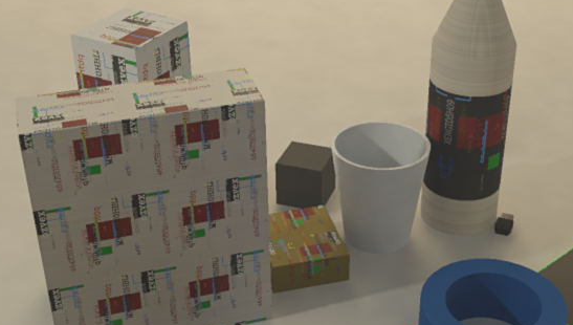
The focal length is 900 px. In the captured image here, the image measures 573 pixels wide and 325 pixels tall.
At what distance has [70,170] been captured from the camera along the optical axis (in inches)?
25.25

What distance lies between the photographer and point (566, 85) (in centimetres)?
114.2

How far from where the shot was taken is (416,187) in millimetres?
807

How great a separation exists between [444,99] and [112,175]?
0.31 meters

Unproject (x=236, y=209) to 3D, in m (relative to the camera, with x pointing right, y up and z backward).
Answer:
(-0.039, -0.036, -0.698)

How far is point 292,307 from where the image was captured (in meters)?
0.78

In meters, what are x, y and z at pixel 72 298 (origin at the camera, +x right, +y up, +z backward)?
(-0.162, -0.103, -0.695)

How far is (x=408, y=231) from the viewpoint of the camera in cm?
83.9

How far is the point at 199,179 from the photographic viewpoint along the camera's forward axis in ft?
2.21

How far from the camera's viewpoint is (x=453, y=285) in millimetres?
725

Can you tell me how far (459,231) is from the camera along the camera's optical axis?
0.86 m

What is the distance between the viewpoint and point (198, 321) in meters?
0.74

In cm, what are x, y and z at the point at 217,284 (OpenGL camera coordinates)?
(-5.5, -9.8, -72.8)
